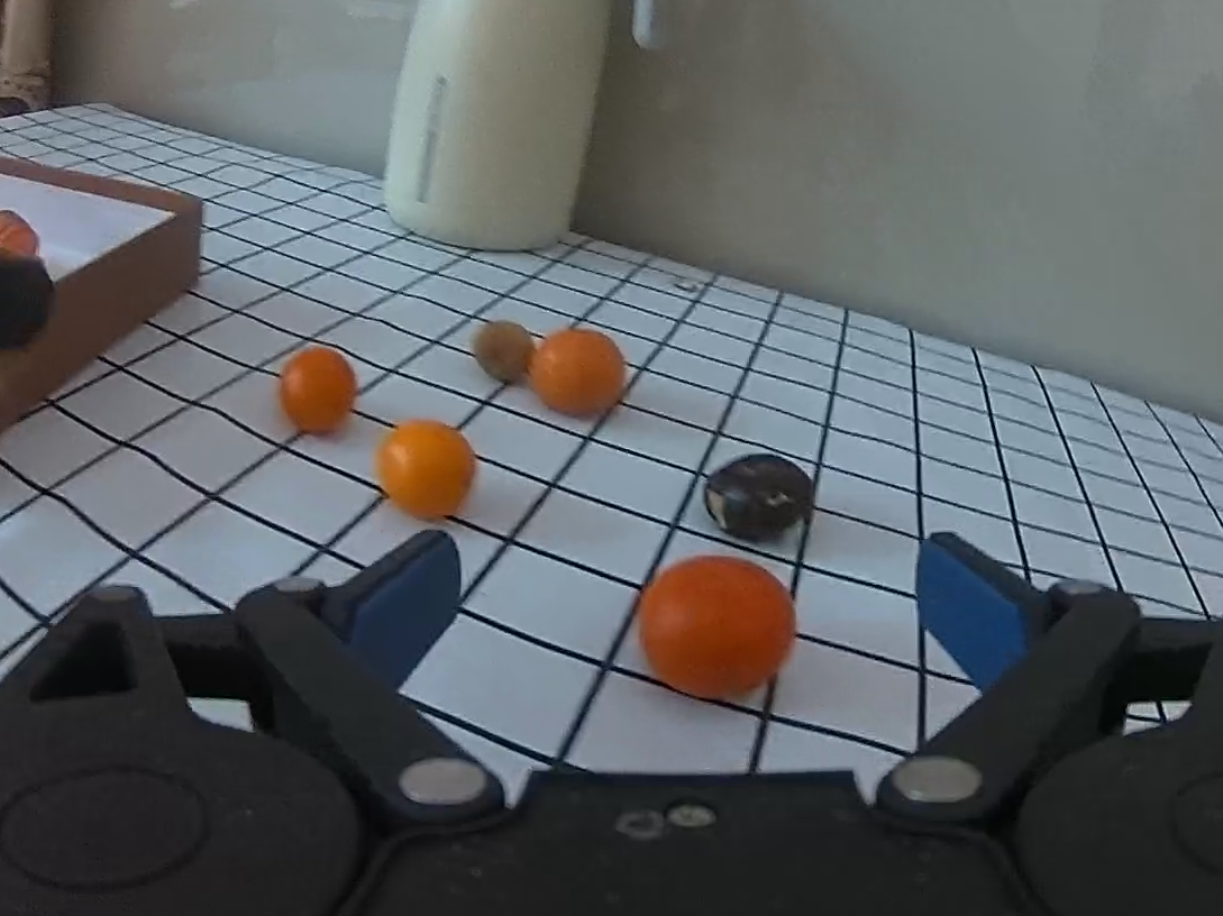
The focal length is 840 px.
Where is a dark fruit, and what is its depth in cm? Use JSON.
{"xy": [761, 497], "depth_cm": 29.2}
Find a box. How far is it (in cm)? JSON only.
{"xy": [85, 301], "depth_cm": 27.6}
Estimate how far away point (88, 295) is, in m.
0.278
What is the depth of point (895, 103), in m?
0.556
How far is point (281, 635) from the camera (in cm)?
7.5
